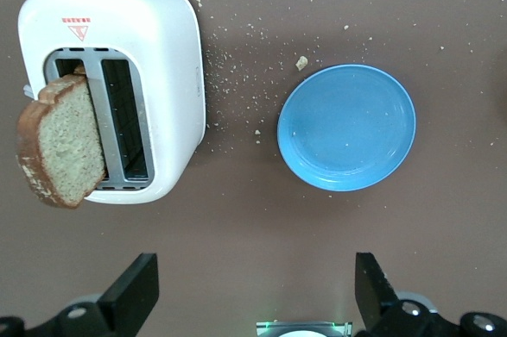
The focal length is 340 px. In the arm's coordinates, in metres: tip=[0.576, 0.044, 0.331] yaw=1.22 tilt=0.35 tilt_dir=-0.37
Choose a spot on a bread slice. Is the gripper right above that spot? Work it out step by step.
Bread slice: at (60, 155)
Where the gripper would land: (272, 76)
Offset right in the image ≈ -0.174 m
Offset up in the image ≈ -0.005 m
Image right, in the arm's axes = (cos(yaw), sin(yaw)) = (cos(1.22), sin(1.22)) = (0.344, 0.939)
Image up, in the arm's axes = (-sin(yaw), cos(yaw)) = (-0.939, 0.344)
Move = offset right × image right + offset up × image up = -0.174 × (0.344, 0.939) + (-0.005) × (-0.939, 0.344) = (-0.055, -0.165) m
New position = tip + move = (0.576, 0.044) + (-0.055, -0.165) = (0.521, -0.121) m
Distance to move = √((-0.055)² + (-0.165)²) = 0.174 m
Lined up (within 0.02 m)? 0.174 ≥ 0.02, so no
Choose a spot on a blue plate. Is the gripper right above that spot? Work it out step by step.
Blue plate: at (348, 121)
Where the gripper would land: (272, 76)
Offset right in the image ≈ 0.110 m
Offset up in the image ≈ -0.067 m
Image right, in the arm's axes = (cos(yaw), sin(yaw)) = (cos(1.22), sin(1.22)) = (0.344, 0.939)
Image up, in the arm's axes = (-sin(yaw), cos(yaw)) = (-0.939, 0.344)
Move = offset right × image right + offset up × image up = 0.110 × (0.344, 0.939) + (-0.067) × (-0.939, 0.344) = (0.101, 0.080) m
New position = tip + move = (0.576, 0.044) + (0.101, 0.080) = (0.677, 0.124) m
Distance to move = √(0.101² + 0.080²) = 0.129 m
Lined up (within 0.02 m)? 0.129 ≥ 0.02, so no
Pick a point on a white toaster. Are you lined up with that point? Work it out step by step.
White toaster: at (129, 28)
Where the gripper would land: (272, 76)
Offset right in the image ≈ -0.117 m
Offset up in the image ≈ 0.089 m
Image right, in the arm's axes = (cos(yaw), sin(yaw)) = (cos(1.22), sin(1.22)) = (0.344, 0.939)
Image up, in the arm's axes = (-sin(yaw), cos(yaw)) = (-0.939, 0.344)
Move = offset right × image right + offset up × image up = -0.117 × (0.344, 0.939) + 0.089 × (-0.939, 0.344) = (-0.124, -0.079) m
New position = tip + move = (0.576, 0.044) + (-0.124, -0.079) = (0.452, -0.035) m
Distance to move = √((-0.124)² + (-0.079)²) = 0.147 m
Lined up (within 0.02 m)? 0.147 ≥ 0.02, so no
